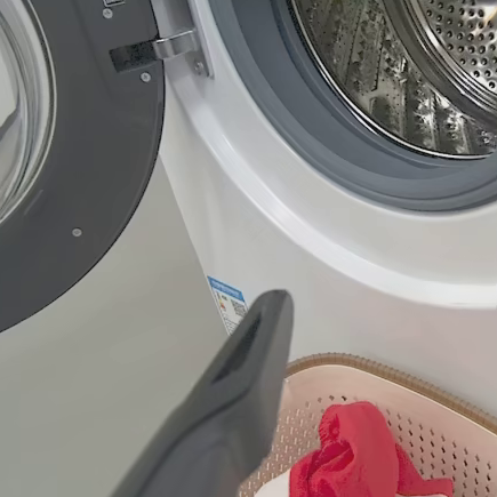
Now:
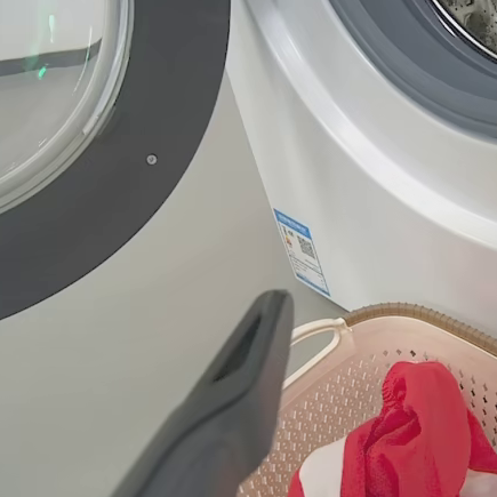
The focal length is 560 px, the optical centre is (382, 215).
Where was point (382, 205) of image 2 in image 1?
[309, 268]
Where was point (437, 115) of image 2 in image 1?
[351, 190]
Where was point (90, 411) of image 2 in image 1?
[28, 494]
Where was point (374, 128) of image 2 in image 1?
[298, 202]
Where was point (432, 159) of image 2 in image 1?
[350, 226]
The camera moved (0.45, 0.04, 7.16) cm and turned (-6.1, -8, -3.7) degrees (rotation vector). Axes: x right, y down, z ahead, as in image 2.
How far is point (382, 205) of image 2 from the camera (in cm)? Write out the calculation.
Same point in image 1: (309, 268)
Lens distortion: small
Without the rotation = (309, 268) rotated by (6.1, 8, 3.7) degrees = (386, 206)
Disparity in x = 386 - 382 = 4 px, too small to triangulate
Estimated depth ~ 48.5 cm
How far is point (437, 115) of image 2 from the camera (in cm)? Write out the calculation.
Same point in image 1: (351, 190)
Lens distortion: small
Without the rotation = (351, 190) rotated by (6.1, 8, 3.7) degrees = (433, 130)
Disparity in y = 130 - 115 = 15 px
Pixels from centre = 130 - 215 = -85 px
Depth = (focal length * move down - pixels from centre * move ahead) / disparity = (560 * 0.04 - (-85) * 7.16) / 15 = (22.4 - (-608.6)) / 15 = 631 / 15 = 42.1 cm
